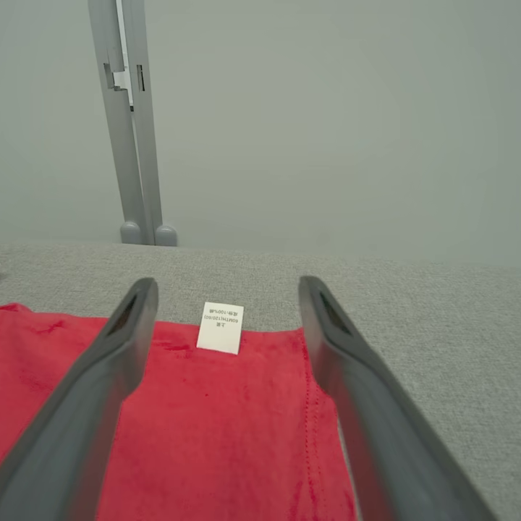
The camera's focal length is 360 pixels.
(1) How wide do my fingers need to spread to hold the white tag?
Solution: about 0.027 m
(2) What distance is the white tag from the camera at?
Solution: about 0.233 m
